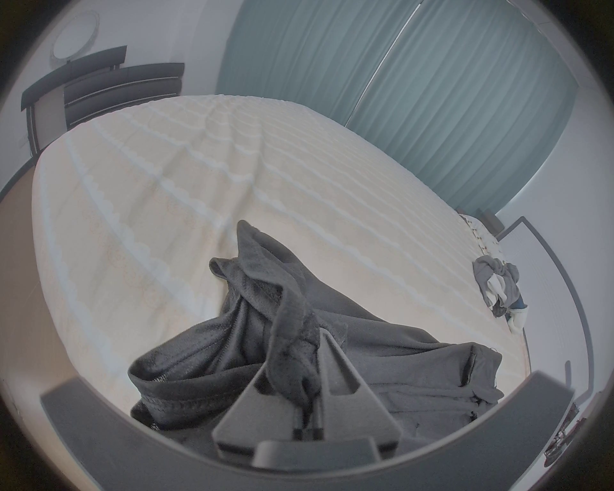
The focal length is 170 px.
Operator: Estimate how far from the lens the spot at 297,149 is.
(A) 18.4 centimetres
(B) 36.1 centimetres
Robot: (B) 36.1 centimetres
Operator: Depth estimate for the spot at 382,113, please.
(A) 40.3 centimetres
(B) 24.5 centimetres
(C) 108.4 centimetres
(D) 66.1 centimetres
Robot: (C) 108.4 centimetres
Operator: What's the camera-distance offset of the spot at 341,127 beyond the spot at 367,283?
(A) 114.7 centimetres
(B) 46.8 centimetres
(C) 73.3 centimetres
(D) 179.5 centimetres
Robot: (C) 73.3 centimetres
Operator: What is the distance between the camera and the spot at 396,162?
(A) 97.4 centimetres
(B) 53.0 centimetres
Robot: (A) 97.4 centimetres
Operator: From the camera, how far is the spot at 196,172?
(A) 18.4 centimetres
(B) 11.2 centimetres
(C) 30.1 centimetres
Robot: (A) 18.4 centimetres
